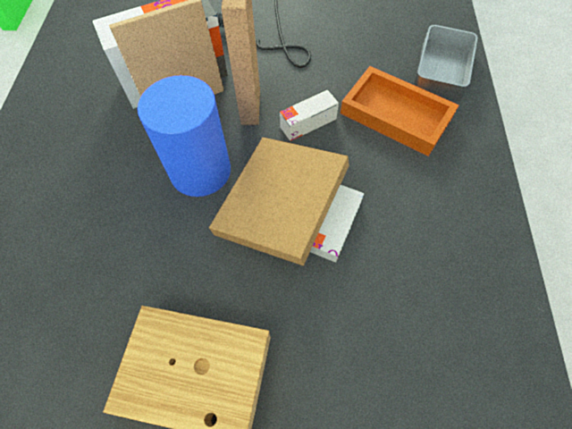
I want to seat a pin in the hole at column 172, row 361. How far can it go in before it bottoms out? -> Roughly 0.9cm
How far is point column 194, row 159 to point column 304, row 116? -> Roughly 11.5cm
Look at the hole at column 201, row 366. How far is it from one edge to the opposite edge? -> Roughly 1.1cm
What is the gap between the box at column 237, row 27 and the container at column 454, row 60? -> Roughly 15.6cm
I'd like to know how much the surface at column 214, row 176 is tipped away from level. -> Roughly 90°
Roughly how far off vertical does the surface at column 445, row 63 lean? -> Roughly 90°
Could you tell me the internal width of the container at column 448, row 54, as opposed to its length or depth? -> Roughly 4.7cm
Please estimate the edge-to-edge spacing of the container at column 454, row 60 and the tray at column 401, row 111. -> Roughly 1.0cm
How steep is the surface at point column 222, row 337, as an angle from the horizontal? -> Roughly 0°
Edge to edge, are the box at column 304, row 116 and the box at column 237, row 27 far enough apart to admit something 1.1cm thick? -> Yes
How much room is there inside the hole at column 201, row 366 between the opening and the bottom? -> Roughly 0.5cm
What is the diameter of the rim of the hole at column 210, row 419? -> Roughly 0.8cm
